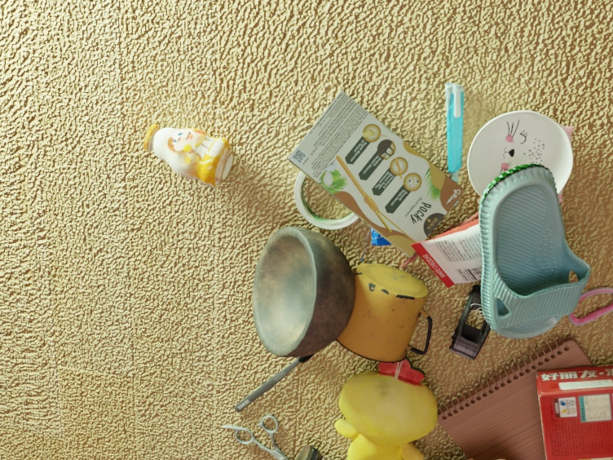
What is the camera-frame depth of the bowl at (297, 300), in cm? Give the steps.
Edges: (300, 227), (300, 357)
Actual size across the line of sight ~ 16.2 cm
Size in pixels = 357 - 227 = 130 px
Focal length ~ 750 px
Distance from the camera = focal length * actual size / size in pixels = 750 * 16.2 / 130 = 93.5 cm
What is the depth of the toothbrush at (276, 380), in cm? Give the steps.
Edges: (234, 410), (307, 355)
Actual size across the line of sight ~ 12.9 cm
Size in pixels = sqrt((307 - 234)**2 + (410 - 355)**2) = 91 px
Distance from the camera = focal length * actual size / size in pixels = 750 * 12.9 / 91 = 106.3 cm
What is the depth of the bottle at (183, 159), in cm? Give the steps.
Edges: (144, 138), (231, 167)
Actual size across the line of sight ~ 11.5 cm
Size in pixels = sqrt((231 - 144)**2 + (167 - 138)**2) = 92 px
Distance from the camera = focal length * actual size / size in pixels = 750 * 11.5 / 92 = 93.8 cm
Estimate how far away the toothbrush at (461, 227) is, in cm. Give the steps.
Edges: (400, 263), (478, 217)
Actual size across the line of sight ~ 10.9 cm
Size in pixels = sqrt((478 - 400)**2 + (263 - 217)**2) = 91 px
Distance from the camera = focal length * actual size / size in pixels = 750 * 10.9 / 91 = 89.8 cm
